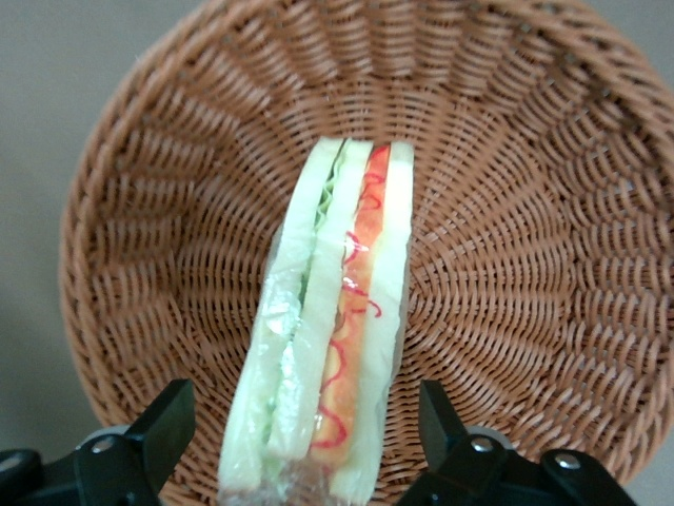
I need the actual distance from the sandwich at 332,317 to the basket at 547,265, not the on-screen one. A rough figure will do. 138 mm.
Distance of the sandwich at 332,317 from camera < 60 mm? Nope.
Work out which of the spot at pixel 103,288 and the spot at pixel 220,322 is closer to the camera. The spot at pixel 103,288.
